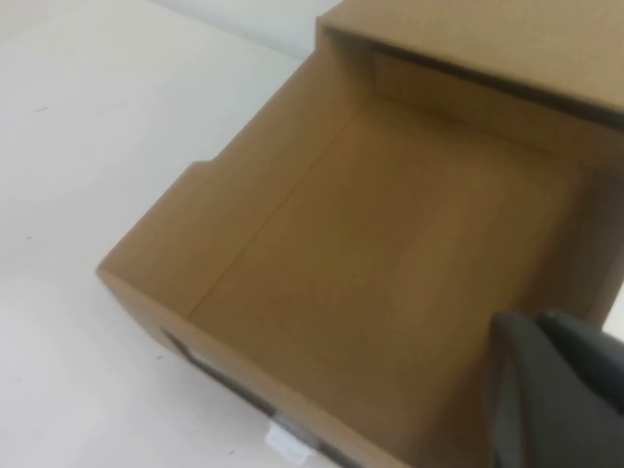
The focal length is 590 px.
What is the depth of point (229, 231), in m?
0.480
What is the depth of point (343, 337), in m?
0.463
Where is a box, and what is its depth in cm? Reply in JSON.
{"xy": [423, 187], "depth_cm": 52.7}
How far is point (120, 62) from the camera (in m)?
0.841
